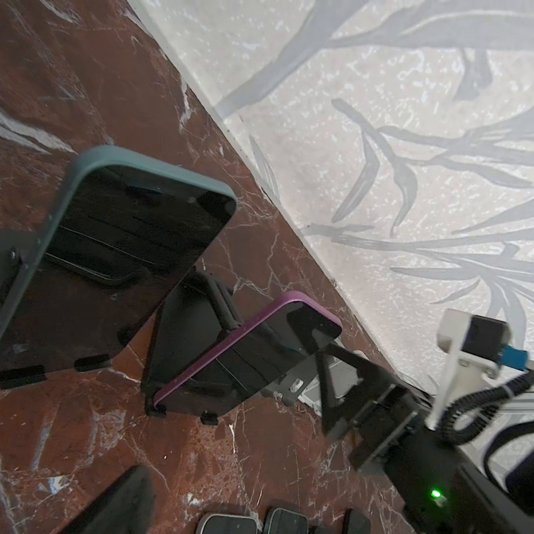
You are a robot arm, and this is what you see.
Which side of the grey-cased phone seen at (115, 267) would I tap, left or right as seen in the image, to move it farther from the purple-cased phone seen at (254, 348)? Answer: right
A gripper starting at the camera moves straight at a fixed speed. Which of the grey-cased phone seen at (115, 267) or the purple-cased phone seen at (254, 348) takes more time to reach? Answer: the purple-cased phone
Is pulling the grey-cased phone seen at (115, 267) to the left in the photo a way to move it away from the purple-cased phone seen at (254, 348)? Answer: yes
